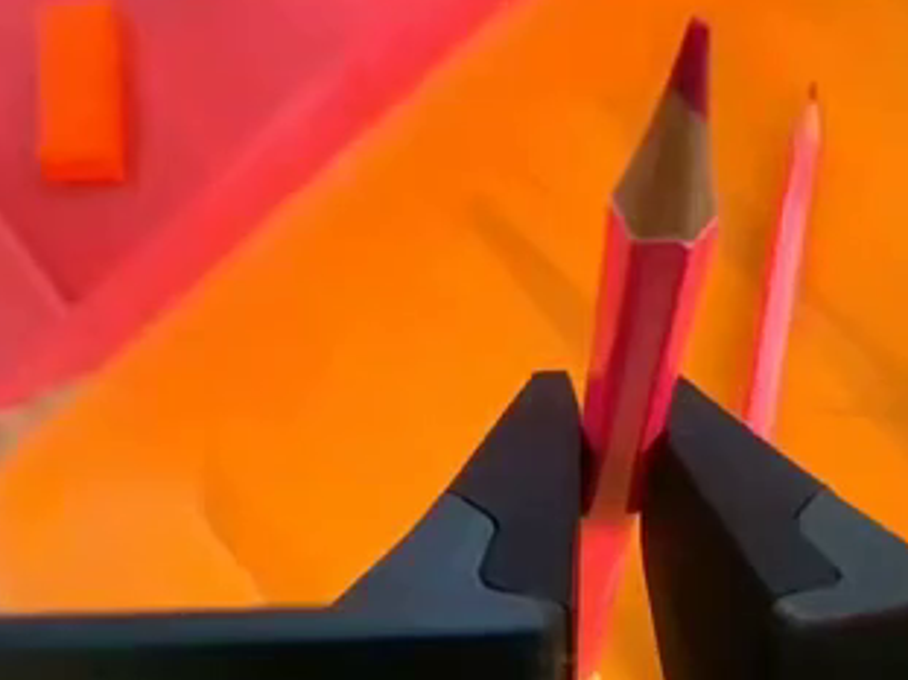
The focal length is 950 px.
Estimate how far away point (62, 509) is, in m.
0.204
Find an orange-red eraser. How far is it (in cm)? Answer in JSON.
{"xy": [83, 27], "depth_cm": 26.2}
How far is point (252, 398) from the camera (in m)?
0.251
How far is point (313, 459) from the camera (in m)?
0.248
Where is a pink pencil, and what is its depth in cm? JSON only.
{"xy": [804, 164], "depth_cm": 23.2}
